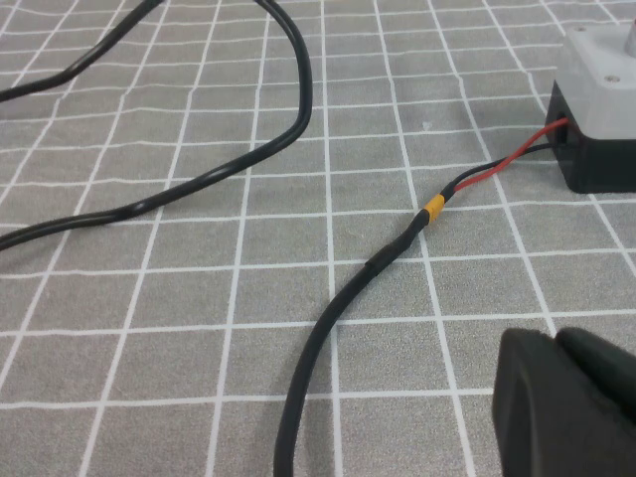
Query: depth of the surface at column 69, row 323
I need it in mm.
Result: 278 mm
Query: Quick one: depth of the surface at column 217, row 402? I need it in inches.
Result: 9.4 in
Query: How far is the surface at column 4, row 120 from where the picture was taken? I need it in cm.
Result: 43.2 cm
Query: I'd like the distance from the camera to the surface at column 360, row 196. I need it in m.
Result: 0.328 m
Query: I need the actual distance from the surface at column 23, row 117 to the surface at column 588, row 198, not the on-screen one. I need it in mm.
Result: 374 mm
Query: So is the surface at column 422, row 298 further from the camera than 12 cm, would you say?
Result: yes
